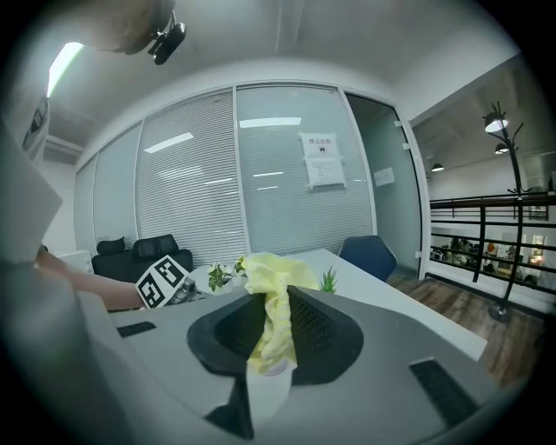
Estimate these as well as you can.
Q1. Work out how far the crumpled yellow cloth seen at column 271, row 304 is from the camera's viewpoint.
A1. 9.6 centimeters

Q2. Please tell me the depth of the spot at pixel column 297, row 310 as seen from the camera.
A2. 8.6 centimeters

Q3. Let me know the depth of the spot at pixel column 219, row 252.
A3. 97.7 centimeters

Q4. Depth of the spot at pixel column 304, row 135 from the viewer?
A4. 100.8 centimeters

